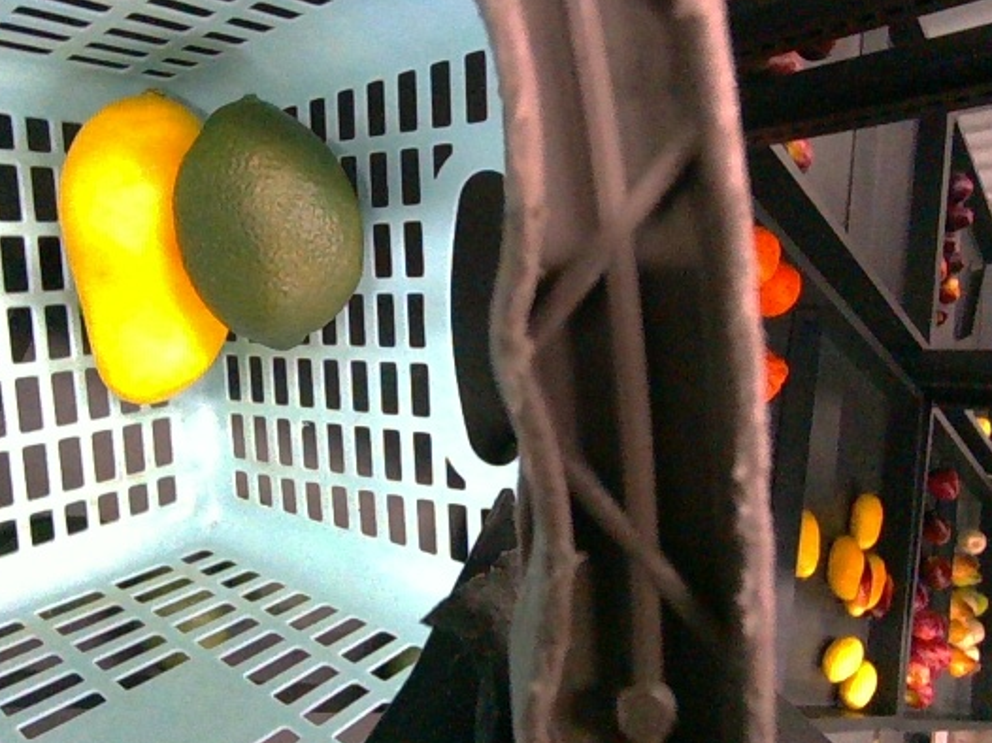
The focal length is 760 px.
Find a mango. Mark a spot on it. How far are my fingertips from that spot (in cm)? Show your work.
Where the fingertips would meet: pixel (549, 515), depth ≈ 10.2 cm
Mango: pixel (136, 253), depth ≈ 25.4 cm
Forward = object depth - fingertip depth = 25.4 - 10.2 = 15.2 cm
Right of the fingertips ≈ -12.7 cm
Down from the fingertips ≈ -5.6 cm
Total distance = √(forward² + right² + down²) = √(15.2² + (-12.7)² + (-5.6)²) = 20.6 cm
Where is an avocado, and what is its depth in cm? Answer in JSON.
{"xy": [270, 217], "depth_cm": 24.8}
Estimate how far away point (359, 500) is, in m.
0.30
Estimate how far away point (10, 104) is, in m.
0.27
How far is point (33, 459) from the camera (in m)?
0.28
